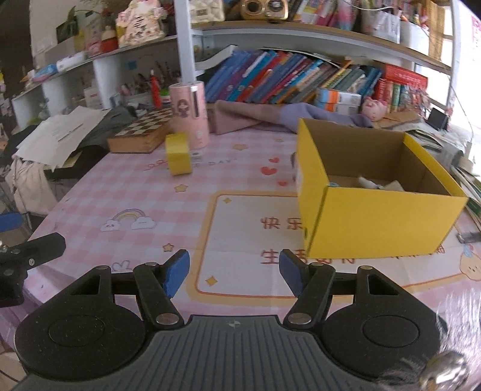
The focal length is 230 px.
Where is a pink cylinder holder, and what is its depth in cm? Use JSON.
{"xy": [188, 96], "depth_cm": 45.5}
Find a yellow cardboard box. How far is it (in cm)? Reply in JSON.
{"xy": [348, 220], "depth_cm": 22.8}
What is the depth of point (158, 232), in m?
0.330
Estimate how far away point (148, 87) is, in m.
0.794
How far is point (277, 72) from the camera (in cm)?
64.5
